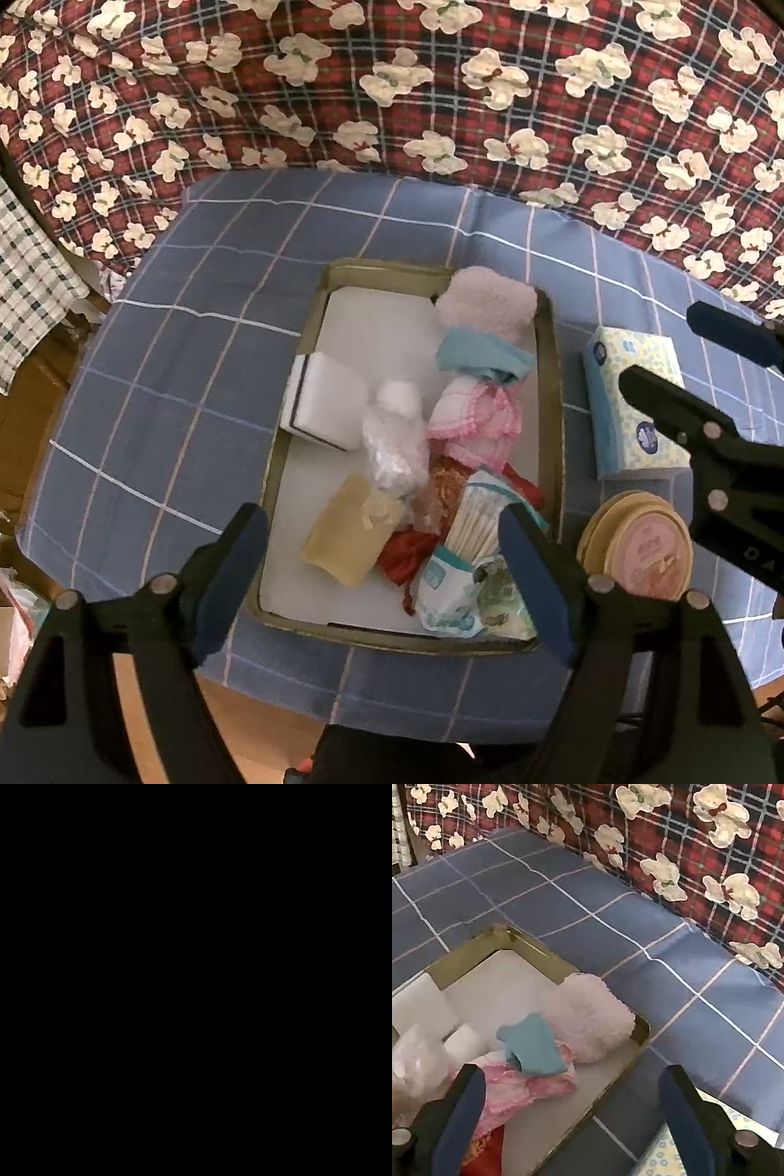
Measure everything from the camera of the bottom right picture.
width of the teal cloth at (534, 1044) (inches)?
approximately 1.5 inches

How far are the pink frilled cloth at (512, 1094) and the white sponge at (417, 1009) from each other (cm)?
approximately 12.1 centimetres

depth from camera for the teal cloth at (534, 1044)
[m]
approximately 0.237 metres

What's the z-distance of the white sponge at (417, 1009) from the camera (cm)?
approximately 27.3 centimetres

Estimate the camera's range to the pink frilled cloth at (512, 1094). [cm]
approximately 22.1 centimetres

